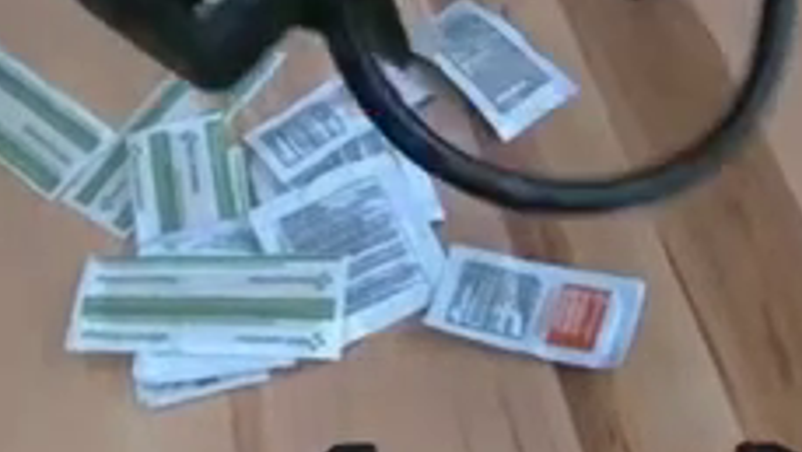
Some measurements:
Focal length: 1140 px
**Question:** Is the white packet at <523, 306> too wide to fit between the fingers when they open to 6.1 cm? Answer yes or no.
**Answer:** No.

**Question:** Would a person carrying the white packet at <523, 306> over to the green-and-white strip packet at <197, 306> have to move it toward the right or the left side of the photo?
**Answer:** Left.

